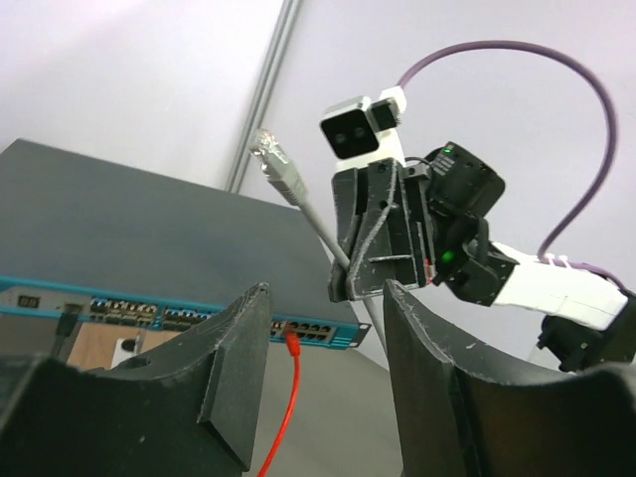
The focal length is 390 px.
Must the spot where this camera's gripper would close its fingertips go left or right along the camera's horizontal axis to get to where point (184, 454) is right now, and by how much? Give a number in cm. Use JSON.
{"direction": "left", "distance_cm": 2.6}

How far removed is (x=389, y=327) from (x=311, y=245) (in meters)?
0.476

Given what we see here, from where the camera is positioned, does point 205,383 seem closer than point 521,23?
Yes

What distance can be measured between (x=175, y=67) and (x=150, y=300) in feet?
1.724

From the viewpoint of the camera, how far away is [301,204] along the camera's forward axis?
19.5 centimetres

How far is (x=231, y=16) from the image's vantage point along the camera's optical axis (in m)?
0.779

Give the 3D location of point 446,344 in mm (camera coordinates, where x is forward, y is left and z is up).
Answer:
(87, -28, -24)

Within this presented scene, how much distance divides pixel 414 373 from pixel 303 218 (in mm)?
600

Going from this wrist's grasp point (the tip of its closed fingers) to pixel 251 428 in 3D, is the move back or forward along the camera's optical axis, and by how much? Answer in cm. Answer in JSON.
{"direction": "back", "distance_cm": 3.4}

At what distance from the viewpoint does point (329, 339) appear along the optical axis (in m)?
0.481

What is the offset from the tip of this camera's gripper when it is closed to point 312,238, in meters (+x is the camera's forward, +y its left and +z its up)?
(0.485, 0.018, 0.021)

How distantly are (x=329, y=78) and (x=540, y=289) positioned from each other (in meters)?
0.678

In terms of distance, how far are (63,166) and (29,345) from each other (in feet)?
1.029

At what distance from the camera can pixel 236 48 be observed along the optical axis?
2.732 ft

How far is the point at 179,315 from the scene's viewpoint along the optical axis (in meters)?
0.393

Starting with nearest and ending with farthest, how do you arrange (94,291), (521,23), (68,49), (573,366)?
(94,291) → (573,366) → (68,49) → (521,23)

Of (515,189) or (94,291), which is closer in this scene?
(94,291)

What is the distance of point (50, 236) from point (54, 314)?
86 mm

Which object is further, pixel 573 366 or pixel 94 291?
pixel 573 366

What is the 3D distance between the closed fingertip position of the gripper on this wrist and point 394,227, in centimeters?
15.7

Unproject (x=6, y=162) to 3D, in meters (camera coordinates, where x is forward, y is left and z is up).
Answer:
(0.472, 0.390, 0.094)

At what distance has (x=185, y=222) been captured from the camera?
1.706 feet

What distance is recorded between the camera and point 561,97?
0.726 m

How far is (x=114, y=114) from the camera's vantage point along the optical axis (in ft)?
2.176

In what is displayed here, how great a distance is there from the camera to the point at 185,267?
0.439 m

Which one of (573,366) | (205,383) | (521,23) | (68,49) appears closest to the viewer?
(205,383)

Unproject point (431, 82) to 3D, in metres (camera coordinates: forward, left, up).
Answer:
(0.811, -0.228, 0.328)
